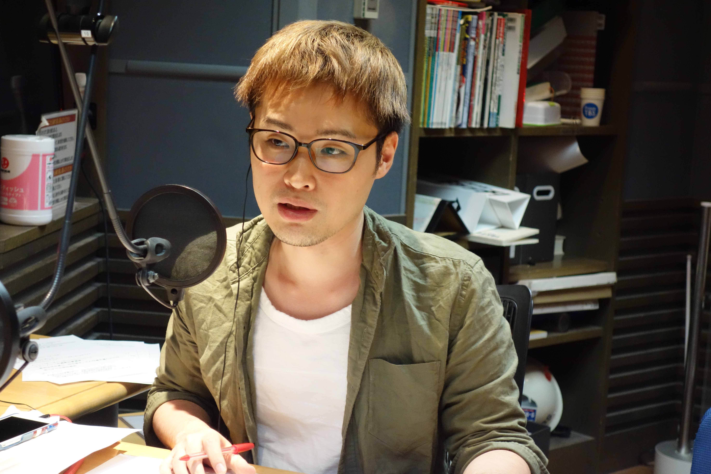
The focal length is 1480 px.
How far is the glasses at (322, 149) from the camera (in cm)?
169.5
